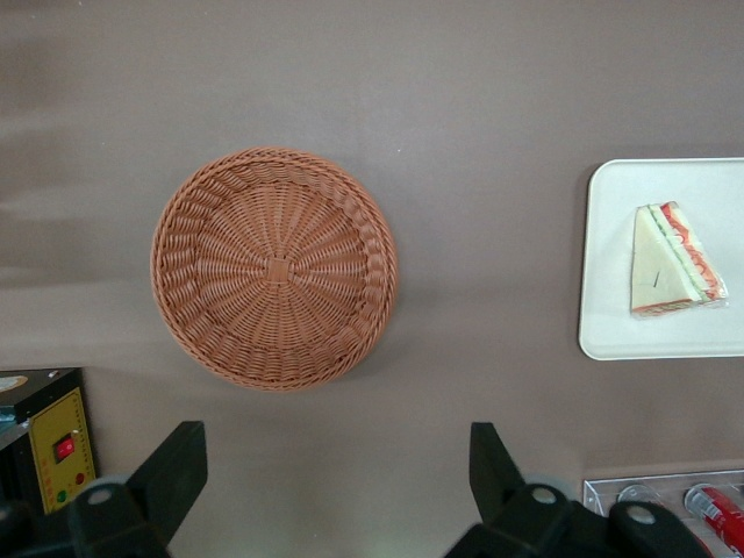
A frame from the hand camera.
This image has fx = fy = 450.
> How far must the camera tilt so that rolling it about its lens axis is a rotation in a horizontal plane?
10 degrees
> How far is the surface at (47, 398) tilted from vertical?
1 degree
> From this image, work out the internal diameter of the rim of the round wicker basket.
27 centimeters
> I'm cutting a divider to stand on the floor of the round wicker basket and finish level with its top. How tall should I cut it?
4 centimeters
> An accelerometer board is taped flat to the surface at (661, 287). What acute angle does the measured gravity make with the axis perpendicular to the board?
88 degrees
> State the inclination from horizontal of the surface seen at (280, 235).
1 degree
